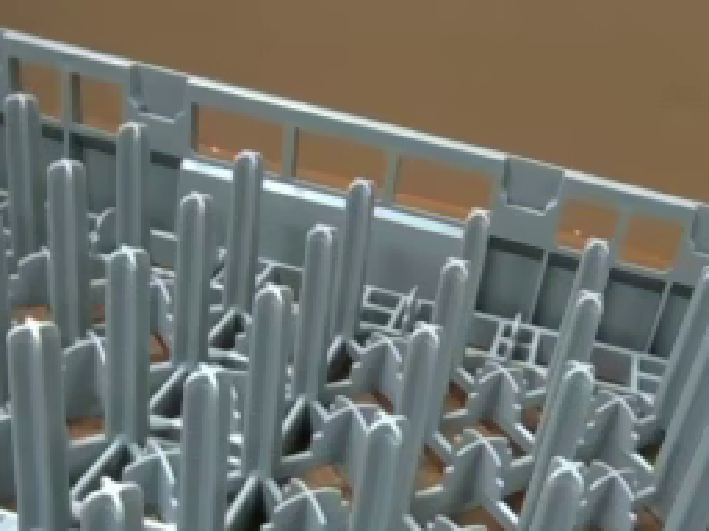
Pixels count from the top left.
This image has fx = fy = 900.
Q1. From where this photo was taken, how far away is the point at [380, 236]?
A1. The point at [380, 236] appears at a camera distance of 46.2 cm.

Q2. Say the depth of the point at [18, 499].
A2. From the lens, the point at [18, 499] is about 29.8 cm away.

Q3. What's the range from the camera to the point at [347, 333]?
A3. In camera coordinates, the point at [347, 333] has a depth of 43.3 cm.

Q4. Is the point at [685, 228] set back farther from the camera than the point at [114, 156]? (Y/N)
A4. N.

